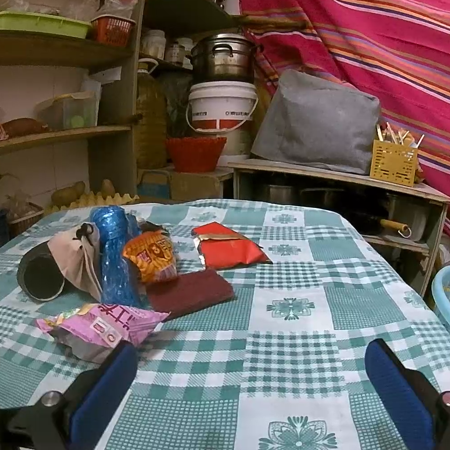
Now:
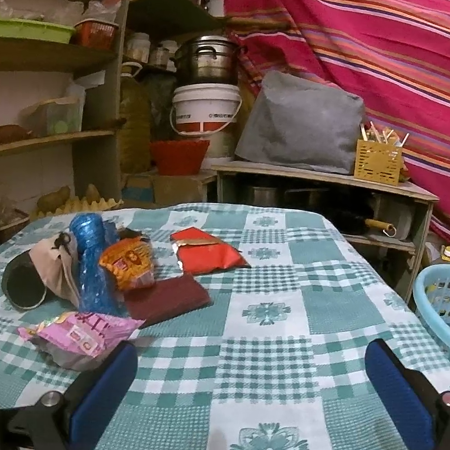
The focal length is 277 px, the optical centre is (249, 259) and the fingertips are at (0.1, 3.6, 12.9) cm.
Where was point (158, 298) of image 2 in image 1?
[181, 292]
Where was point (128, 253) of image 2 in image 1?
[151, 246]
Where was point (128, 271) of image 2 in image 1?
[152, 264]
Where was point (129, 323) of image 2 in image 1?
[154, 315]
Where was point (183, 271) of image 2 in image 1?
[204, 265]
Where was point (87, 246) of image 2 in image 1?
[110, 238]
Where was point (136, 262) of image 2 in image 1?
[159, 255]
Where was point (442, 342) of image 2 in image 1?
out of view
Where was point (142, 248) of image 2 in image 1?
[164, 241]
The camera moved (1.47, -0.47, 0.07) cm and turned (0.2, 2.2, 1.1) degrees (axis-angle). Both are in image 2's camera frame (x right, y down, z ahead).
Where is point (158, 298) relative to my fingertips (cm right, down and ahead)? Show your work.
Same point in image 1: (181, 292)
Lens distortion: too large to triangulate
Depth ≈ 27.6 cm
Right of the camera ≈ -9.5 cm
Down from the camera ≈ 4.1 cm
From the fingertips = (right, down, depth) − fingertips = (-9.5, 4.1, 27.6) − (0.1, 3.6, 12.9) = (-9.6, 0.5, 14.7) cm
Would closing now pinch that exact spot? no
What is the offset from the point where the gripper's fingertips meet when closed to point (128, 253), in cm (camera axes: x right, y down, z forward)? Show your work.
Same point in image 1: (151, 246)
Lens distortion: too large to triangulate
Depth ≈ 28.9 cm
Right of the camera ≈ -13.6 cm
Down from the camera ≈ -0.6 cm
From the fingertips = (right, down, depth) − fingertips = (-13.6, -0.6, 28.9) − (0.1, 3.6, 12.9) = (-13.7, -4.2, 16.0) cm
Would closing now pinch that exact spot? no
